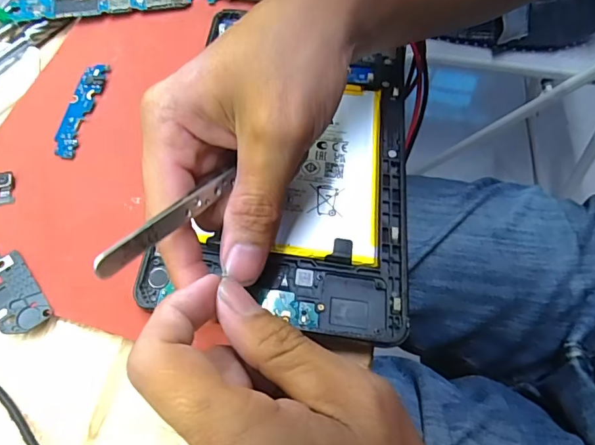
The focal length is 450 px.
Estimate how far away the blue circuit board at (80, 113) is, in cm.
26.9
